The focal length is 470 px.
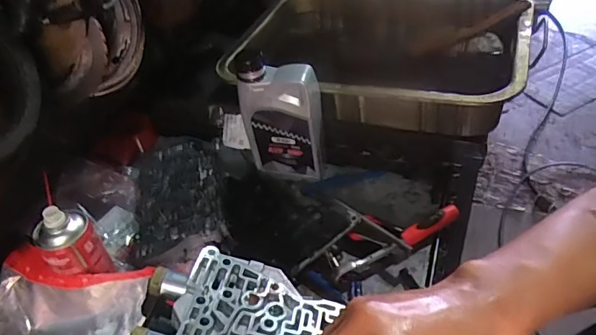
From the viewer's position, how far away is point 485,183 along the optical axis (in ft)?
5.657

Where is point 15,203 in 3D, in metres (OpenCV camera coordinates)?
(-0.449, 0.058, 0.748)

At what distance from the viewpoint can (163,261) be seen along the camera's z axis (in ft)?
2.270

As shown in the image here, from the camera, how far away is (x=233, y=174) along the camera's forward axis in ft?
2.678

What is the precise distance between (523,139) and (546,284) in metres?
1.688

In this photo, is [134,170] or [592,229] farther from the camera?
[134,170]

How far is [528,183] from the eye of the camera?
1.699 m

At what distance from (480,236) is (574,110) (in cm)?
72.9

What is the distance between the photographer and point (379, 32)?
3.729 feet

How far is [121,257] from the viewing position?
70.9 centimetres

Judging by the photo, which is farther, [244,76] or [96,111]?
[96,111]

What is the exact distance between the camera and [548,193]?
167.1cm

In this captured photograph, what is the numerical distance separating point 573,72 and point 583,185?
61.3cm

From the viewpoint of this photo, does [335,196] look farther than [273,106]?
Yes

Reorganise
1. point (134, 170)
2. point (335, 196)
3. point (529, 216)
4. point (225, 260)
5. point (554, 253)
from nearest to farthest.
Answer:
1. point (554, 253)
2. point (225, 260)
3. point (335, 196)
4. point (134, 170)
5. point (529, 216)

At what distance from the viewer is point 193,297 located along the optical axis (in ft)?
1.262

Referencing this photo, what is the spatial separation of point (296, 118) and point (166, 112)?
0.312m

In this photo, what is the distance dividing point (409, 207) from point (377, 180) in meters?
0.074

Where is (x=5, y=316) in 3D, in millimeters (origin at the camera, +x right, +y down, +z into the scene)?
(-397, 202, 639)

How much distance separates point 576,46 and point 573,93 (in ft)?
0.965

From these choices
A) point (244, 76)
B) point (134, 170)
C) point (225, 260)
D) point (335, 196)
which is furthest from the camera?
point (134, 170)

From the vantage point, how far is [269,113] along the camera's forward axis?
2.297 ft

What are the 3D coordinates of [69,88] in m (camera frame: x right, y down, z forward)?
(-0.300, -0.104, 0.619)
